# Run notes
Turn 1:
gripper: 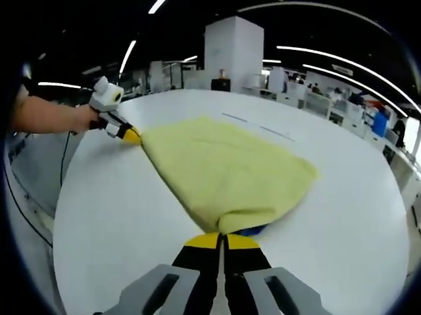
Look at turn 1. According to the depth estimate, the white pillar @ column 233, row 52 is 208.4 cm from the camera.
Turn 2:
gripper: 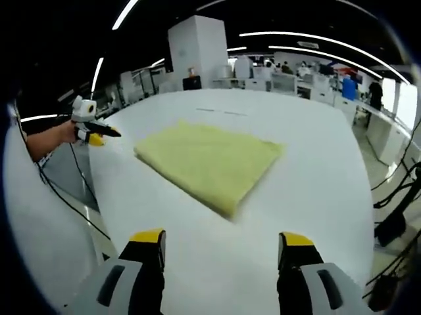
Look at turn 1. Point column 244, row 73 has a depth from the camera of 244.5 cm.
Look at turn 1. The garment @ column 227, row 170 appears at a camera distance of 18.9 cm.
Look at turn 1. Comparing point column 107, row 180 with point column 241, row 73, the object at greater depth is point column 241, row 73.
